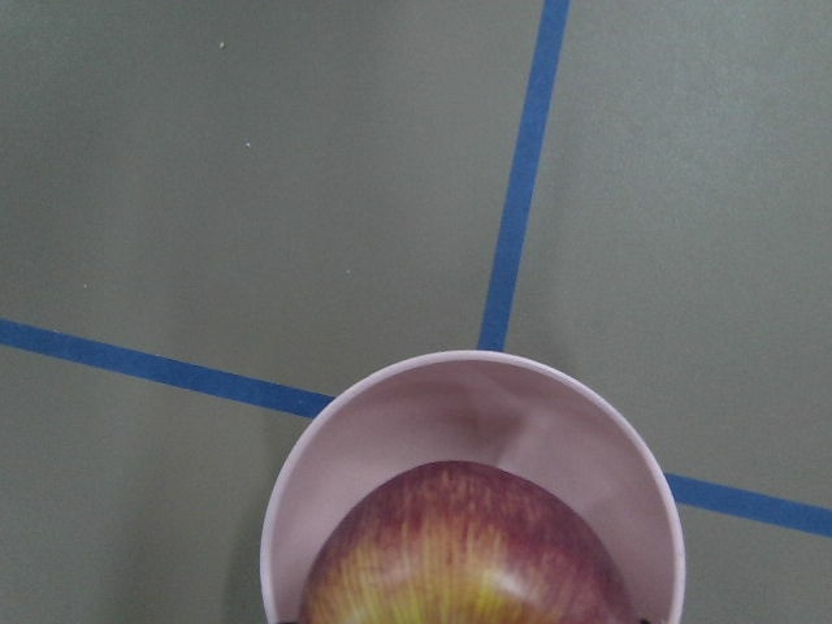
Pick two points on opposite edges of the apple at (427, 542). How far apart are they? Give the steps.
Physical span ≈ 7.5 cm
Opposite edges: (326, 542), (599, 542)
Span in the image = 599 - 326 = 273 px
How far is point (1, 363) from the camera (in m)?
0.240
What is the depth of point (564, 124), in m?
0.237
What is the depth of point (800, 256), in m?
0.229
